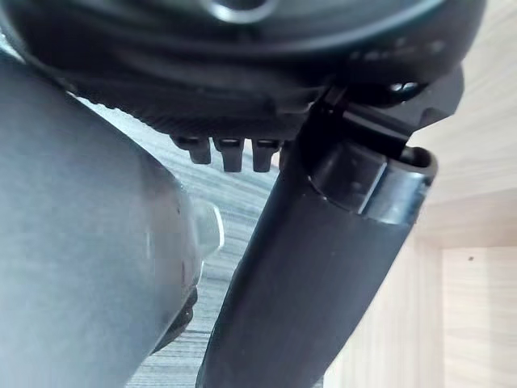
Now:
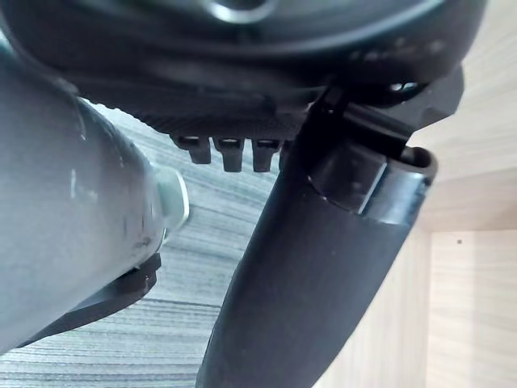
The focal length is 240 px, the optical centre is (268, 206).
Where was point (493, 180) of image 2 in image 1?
[503, 199]
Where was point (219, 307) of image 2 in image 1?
hidden
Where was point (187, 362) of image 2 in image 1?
out of view
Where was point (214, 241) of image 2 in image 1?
[223, 263]
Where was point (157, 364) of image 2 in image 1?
out of view
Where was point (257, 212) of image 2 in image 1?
hidden
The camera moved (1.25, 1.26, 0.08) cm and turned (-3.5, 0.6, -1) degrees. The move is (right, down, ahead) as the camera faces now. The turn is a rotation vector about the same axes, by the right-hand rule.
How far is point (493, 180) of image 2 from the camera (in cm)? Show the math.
Match in image 1: (503, 199)
Lens distortion: small
With the camera's turn undone = (503, 199) rotated by (3.5, -0.6, 1) degrees = (499, 188)
Shift in y = 188 - 180 = 8 px, too small to triangulate
Depth ≈ 37.7 cm
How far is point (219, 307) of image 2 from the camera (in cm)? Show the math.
Match in image 1: hidden, so can't triangulate
Depth ≈ 48.3 cm
